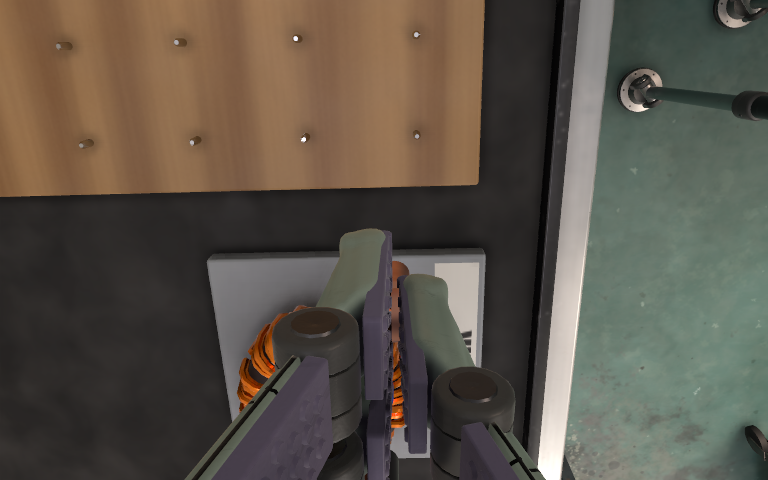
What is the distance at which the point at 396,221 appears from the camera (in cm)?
31.0

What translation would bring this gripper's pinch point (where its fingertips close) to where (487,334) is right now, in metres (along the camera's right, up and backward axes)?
(0.064, -0.037, -0.205)

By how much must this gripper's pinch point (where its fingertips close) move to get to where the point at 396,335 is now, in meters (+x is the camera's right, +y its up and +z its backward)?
(0.000, -0.001, -0.004)

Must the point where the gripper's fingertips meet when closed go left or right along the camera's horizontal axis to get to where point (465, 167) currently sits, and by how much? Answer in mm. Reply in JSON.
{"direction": "right", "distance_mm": 42}

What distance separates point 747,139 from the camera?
1.237 m

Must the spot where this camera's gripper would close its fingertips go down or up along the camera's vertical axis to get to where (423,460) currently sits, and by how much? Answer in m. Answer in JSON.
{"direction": "down", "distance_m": 0.134}

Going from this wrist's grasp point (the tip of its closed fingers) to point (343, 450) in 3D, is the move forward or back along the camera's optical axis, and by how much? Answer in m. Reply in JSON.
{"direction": "back", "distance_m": 0.034}

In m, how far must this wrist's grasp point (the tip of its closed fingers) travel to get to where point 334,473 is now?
0.044

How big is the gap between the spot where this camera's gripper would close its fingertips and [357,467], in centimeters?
4.0

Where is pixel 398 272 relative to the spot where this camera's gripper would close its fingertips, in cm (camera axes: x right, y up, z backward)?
(0.1, 1.4, -2.2)

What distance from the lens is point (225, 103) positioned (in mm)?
280

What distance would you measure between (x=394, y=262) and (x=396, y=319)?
0.029 meters

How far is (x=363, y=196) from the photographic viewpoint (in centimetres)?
30.5

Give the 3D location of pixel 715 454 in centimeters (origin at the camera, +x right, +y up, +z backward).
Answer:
(99.0, -64.1, -156.0)

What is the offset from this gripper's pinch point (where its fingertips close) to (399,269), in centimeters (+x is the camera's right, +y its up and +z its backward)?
(0.2, 1.5, -2.4)

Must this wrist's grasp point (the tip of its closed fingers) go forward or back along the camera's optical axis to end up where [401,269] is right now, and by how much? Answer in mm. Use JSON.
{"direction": "forward", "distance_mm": 25}

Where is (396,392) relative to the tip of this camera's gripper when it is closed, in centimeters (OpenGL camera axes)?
(0.4, -6.1, -16.0)

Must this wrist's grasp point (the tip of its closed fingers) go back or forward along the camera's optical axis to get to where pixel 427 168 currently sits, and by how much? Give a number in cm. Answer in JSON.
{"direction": "forward", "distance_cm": 16.0}
